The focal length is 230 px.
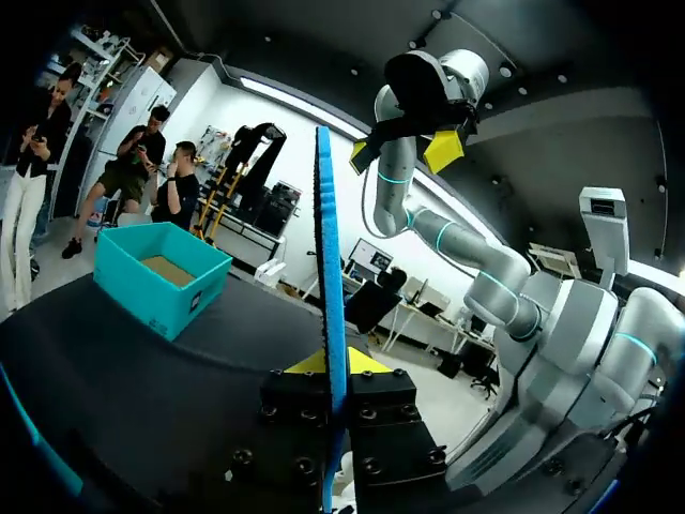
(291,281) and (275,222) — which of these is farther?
(291,281)

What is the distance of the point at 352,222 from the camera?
10.689 feet

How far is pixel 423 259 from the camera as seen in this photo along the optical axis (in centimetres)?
354.9

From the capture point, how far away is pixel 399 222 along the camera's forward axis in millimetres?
683

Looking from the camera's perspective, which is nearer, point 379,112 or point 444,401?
point 379,112

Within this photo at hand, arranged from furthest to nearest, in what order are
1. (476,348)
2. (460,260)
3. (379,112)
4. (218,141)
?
(476,348) > (218,141) > (460,260) > (379,112)

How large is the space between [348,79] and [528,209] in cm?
363.3

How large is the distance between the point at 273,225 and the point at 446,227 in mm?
2470

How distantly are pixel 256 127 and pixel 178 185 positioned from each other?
1.085m

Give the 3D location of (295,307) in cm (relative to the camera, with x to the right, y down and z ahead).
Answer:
(-20.3, 20.5, 100.1)

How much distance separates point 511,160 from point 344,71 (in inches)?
104.41

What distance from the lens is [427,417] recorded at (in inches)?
71.75

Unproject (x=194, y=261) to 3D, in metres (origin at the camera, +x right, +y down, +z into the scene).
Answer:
(-0.524, -0.003, 0.690)

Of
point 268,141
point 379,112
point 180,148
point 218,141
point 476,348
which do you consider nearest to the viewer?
point 379,112

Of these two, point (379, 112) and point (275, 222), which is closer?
point (379, 112)

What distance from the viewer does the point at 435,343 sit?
4002 mm

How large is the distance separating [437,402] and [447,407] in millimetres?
177

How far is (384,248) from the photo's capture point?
3406 mm

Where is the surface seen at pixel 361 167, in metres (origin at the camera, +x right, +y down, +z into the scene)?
(0.022, -0.103, 0.229)

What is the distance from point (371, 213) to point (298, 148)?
4.822ft

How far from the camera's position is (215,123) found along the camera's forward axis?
2639 millimetres

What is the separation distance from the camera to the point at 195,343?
43.2 cm

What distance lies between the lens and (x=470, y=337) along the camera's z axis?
3.472m
